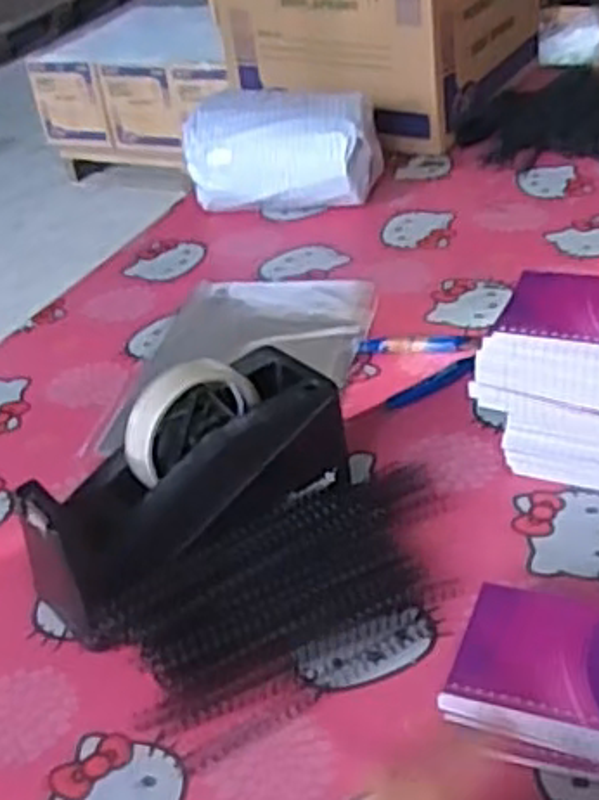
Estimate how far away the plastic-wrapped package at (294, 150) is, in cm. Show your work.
Edge pixels: (182, 150), (382, 151)
Physical span: about 20.5 cm
Span in the image = sqrt((382 - 182)^2 + (151 - 150)^2) = 200 px
Focal length: about 1000 px
Distance from the camera = focal length * physical span / span in the image = 1000 * 20.5 / 200 = 102.5 cm
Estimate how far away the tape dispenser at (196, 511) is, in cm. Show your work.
Edge pixels: (35, 592), (333, 383)
Physical span: about 22.0 cm
Span in the image = sqrt((333 - 35)^2 + (592 - 383)^2) = 364 px
Distance from the camera = focal length * physical span / span in the image = 1000 * 22.0 / 364 = 60.4 cm
